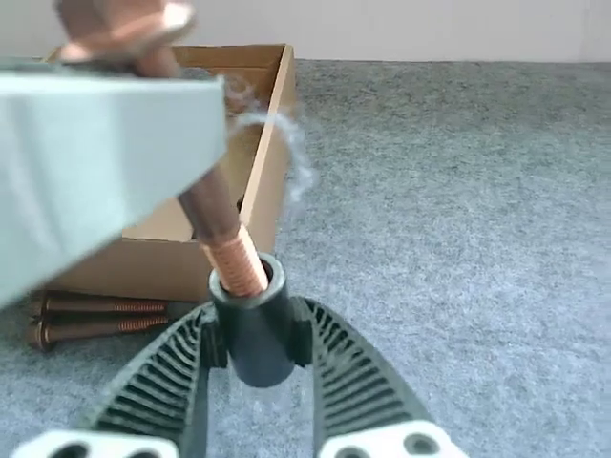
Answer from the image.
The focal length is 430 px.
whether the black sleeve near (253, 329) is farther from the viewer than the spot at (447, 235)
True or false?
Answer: false
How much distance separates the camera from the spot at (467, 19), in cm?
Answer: about 39.5 cm
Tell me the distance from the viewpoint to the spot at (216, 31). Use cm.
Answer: about 41.9 cm
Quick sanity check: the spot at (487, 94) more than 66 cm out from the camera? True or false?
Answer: false
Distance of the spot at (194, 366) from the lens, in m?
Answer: about 0.095 m
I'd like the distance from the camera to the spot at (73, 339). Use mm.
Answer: about 250 mm
